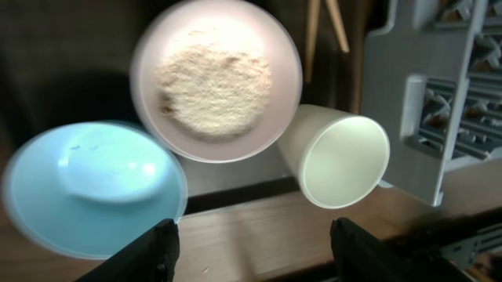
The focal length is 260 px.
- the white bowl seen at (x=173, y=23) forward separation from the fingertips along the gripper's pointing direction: 4.5 in
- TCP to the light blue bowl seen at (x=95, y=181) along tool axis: 4.8 in
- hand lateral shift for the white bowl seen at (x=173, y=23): 2.0 in to the left
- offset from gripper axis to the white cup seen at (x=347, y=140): 3.3 in to the right, then 1.0 in down
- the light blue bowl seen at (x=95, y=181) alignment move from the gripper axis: 5.7 in to the left, then 2.5 in down
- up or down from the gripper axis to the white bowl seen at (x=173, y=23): up
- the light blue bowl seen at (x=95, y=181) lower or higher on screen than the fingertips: higher
